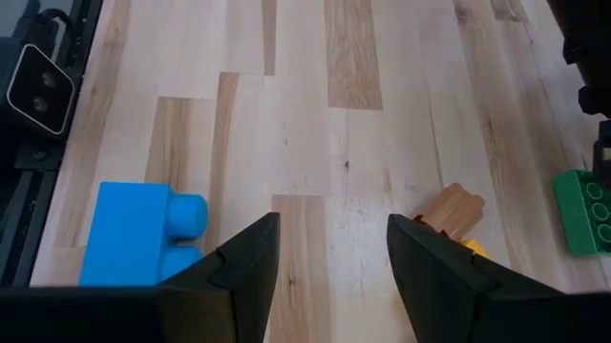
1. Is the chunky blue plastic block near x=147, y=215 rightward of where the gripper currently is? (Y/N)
N
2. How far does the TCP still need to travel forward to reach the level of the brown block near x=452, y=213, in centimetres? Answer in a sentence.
Depth-wise, along the approach, the brown block near x=452, y=213 lies in front of the fingers by 8.6 centimetres.
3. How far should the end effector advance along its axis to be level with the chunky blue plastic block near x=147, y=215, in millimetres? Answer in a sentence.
The axial distance from the jaws to the chunky blue plastic block near x=147, y=215 is 58 millimetres.
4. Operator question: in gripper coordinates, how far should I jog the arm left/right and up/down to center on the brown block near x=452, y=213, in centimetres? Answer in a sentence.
Aligning the claw with the brown block near x=452, y=213 in the end effector's frame takes 8.7 centimetres to the right and 4.2 centimetres down.
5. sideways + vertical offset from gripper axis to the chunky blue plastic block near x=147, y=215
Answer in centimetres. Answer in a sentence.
The in-plane displacement from the gripper axis to the chunky blue plastic block near x=147, y=215 amounts to 10.0 centimetres to the left and 2.8 centimetres down.
